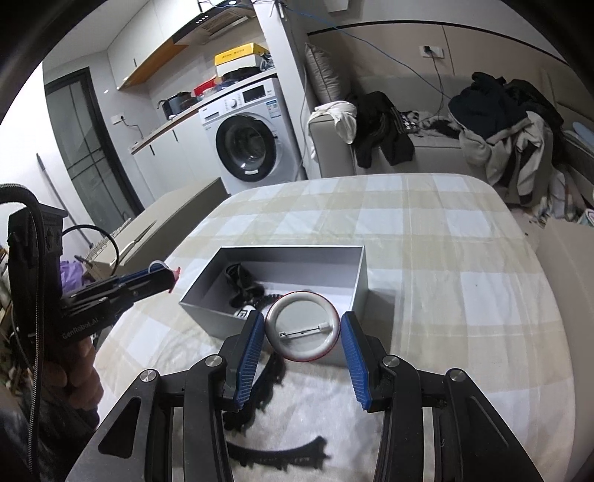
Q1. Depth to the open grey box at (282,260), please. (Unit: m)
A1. 0.265

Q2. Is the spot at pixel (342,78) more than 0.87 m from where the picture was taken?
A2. yes

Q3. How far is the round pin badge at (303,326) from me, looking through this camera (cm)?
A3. 12.5

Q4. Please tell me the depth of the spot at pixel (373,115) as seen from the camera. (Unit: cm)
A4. 101.0

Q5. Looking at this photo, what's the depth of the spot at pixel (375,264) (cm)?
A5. 28.2

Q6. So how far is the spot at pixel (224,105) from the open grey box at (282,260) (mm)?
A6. 1402

